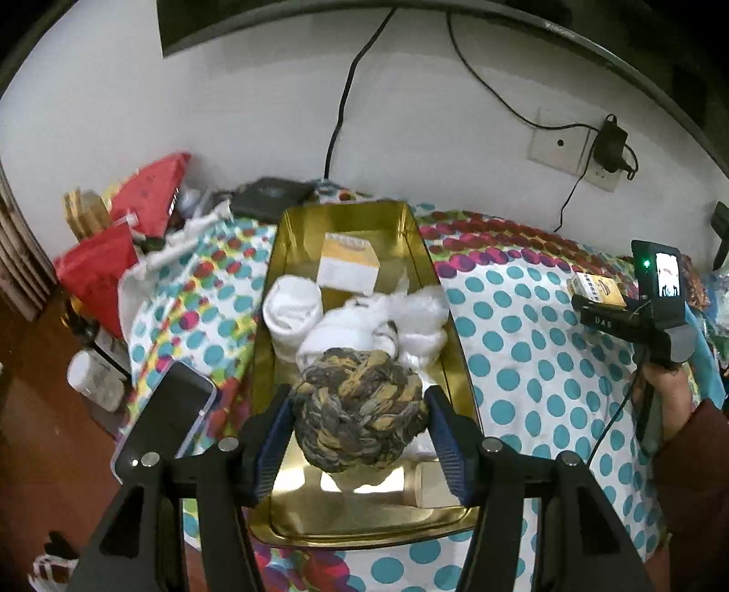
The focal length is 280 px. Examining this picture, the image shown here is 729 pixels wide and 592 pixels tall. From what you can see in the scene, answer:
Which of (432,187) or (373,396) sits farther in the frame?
(432,187)

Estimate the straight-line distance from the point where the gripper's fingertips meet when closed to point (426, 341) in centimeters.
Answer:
10.7

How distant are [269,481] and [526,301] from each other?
0.33 metres

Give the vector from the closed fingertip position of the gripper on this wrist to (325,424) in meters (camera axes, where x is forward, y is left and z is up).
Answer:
(-0.033, 0.012, -0.007)

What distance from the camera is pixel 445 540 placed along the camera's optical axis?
0.15 metres

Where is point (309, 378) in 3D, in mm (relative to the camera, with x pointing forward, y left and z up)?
(108, 19, -27)

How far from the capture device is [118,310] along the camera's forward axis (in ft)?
0.97

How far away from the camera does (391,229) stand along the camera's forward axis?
0.35 meters

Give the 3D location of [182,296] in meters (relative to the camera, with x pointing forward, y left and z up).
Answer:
(0.300, 0.218, 0.019)

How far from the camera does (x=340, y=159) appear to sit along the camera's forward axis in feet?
1.33

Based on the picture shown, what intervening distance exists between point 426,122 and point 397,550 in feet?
1.59

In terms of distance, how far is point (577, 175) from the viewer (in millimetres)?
294

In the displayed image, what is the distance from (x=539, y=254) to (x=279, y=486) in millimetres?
434

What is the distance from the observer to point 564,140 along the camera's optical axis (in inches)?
10.29

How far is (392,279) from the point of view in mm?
312

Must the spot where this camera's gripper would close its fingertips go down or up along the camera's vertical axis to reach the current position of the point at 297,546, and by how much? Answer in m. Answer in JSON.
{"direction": "down", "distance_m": 0.107}

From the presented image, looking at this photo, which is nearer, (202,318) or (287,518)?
(287,518)

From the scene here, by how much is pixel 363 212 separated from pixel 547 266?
10.81 inches

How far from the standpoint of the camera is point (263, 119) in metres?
0.36

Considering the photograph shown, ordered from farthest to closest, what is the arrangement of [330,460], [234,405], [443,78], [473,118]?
[473,118] → [443,78] → [234,405] → [330,460]

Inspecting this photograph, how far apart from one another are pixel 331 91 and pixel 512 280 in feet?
1.20

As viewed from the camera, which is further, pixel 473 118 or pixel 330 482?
pixel 473 118

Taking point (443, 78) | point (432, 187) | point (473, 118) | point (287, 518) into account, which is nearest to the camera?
point (287, 518)

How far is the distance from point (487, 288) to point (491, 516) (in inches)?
11.83

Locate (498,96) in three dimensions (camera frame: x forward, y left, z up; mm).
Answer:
(256, -189, 288)

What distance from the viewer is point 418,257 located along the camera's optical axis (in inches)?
11.86

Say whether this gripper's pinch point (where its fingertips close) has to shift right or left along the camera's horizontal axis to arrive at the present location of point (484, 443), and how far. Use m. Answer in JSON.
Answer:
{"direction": "right", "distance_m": 0.039}
